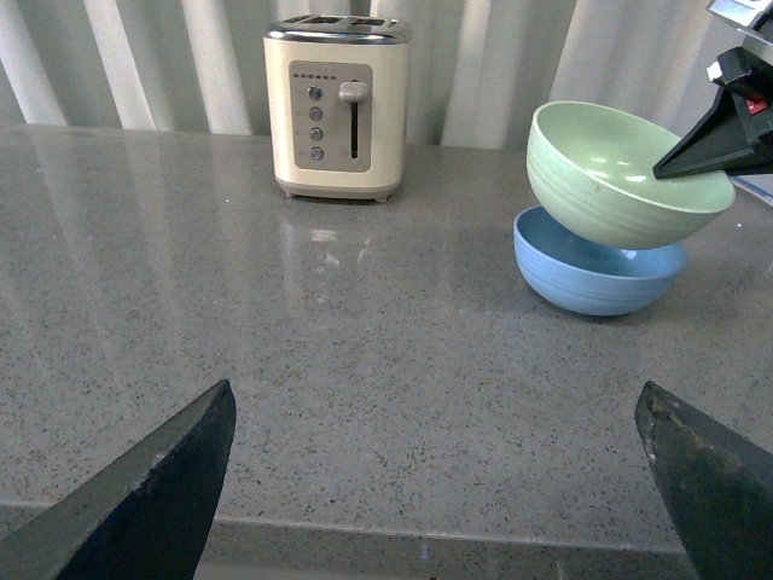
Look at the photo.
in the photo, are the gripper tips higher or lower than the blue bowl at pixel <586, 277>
lower
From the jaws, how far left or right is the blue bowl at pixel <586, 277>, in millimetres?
133 millimetres to the right
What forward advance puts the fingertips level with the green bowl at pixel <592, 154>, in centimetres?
approximately 33.5 centimetres
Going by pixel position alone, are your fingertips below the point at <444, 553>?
no
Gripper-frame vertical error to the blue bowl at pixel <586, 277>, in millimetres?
88 millimetres down
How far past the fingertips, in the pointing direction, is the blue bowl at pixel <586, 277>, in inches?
approximately 8.8 inches
